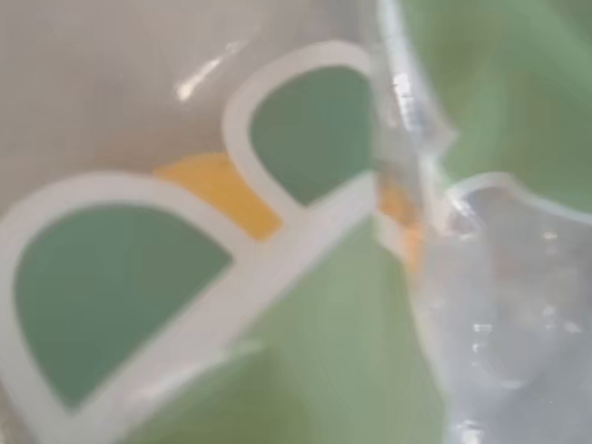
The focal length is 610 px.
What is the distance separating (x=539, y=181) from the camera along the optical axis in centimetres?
12.6

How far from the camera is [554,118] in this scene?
120mm

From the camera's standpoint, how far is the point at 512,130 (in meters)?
0.125

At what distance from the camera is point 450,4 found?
0.124 m

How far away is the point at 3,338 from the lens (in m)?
0.078
